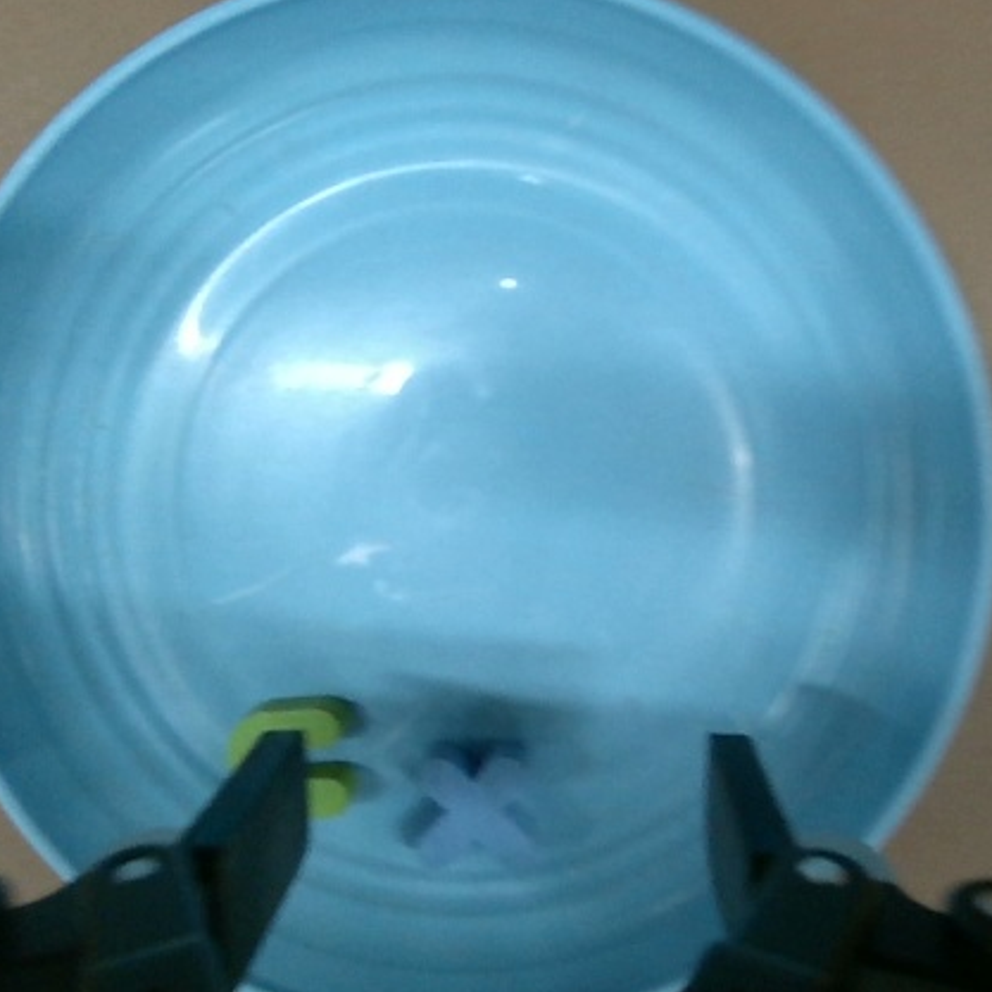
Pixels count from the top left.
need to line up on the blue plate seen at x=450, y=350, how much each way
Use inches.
0.5 inches left and 3.2 inches up in the gripper frame.
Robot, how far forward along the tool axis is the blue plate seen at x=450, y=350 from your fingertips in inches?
1.1 inches from the fingertips.
